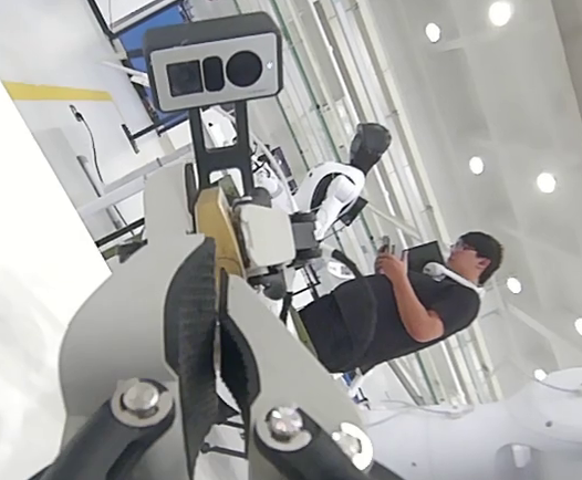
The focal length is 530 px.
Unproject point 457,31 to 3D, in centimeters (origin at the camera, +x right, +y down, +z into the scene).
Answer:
(148.5, -186.5, 505.0)

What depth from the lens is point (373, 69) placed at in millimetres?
5848

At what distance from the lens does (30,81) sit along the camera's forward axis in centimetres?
284.9

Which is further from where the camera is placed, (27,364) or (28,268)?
(28,268)

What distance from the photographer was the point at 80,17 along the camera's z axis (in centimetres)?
480.6

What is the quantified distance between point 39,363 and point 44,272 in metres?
0.12

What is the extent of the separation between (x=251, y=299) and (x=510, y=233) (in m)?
5.79

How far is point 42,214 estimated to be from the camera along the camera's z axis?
0.56 m

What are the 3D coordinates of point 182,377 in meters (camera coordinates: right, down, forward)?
(-0.022, 0.028, 0.104)

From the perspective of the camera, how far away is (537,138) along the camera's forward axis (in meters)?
4.73

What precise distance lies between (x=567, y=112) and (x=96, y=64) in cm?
387.2

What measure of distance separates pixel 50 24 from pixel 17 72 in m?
1.30

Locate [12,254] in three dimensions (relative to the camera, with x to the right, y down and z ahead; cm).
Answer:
(-24.9, 1.2, 45.0)

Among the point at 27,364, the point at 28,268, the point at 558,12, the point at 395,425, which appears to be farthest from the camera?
the point at 558,12

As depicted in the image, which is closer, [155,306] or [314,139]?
[155,306]

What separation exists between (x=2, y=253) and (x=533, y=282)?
569.0 centimetres

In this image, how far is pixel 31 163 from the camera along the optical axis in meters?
0.59

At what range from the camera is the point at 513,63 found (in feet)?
15.12

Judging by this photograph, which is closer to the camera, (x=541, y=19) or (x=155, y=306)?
(x=155, y=306)

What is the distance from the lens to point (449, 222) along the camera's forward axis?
601.1 cm

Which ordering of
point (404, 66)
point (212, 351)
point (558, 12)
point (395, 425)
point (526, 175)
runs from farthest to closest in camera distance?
point (404, 66) > point (526, 175) > point (558, 12) > point (395, 425) > point (212, 351)

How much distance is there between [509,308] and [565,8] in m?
3.01

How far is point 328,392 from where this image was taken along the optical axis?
10.1 cm
